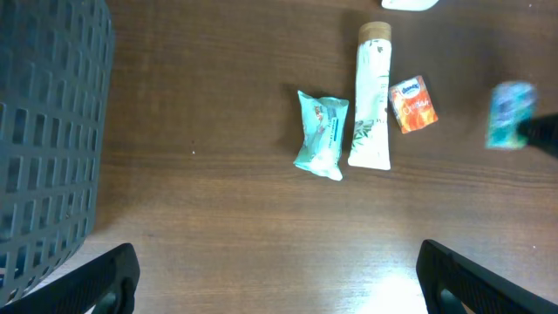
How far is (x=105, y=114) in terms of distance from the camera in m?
0.39

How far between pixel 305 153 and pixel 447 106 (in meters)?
0.27

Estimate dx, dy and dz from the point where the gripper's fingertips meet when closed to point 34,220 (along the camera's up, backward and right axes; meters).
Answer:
(-0.020, -0.144, -0.209)

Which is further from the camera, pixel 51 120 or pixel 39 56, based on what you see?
pixel 51 120

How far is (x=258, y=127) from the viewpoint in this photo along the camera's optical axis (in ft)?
1.39

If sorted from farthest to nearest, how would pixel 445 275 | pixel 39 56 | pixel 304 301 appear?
pixel 304 301 > pixel 39 56 > pixel 445 275

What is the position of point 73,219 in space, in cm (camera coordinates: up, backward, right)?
(-7.0, -31.8, -23.4)

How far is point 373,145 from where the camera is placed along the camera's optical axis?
397 millimetres

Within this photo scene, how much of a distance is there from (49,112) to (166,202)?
0.19 meters

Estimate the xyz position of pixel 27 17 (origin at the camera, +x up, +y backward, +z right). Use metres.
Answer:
(0.101, -0.204, -0.184)

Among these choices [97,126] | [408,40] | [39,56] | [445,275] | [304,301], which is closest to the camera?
[445,275]

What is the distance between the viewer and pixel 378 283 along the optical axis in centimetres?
44.2

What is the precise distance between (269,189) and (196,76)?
0.20 meters

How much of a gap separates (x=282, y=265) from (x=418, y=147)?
0.28 meters

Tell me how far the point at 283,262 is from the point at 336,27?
37.2 cm

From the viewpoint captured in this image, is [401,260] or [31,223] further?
[401,260]

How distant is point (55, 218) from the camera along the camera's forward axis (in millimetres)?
274

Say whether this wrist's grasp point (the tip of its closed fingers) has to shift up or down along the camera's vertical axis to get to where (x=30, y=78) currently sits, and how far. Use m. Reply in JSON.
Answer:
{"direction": "up", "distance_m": 0.094}

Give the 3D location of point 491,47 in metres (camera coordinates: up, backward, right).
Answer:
(0.190, -0.485, 0.365)

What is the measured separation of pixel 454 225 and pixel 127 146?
0.52 meters

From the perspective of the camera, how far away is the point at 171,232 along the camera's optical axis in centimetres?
40.1

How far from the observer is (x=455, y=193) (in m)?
0.47

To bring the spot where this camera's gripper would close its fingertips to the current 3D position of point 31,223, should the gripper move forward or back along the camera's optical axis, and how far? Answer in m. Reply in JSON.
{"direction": "forward", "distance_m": 0.141}

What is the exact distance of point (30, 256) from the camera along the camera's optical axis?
0.24 metres

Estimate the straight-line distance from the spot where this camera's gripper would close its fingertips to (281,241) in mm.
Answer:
340

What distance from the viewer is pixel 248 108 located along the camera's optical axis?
42.2 centimetres
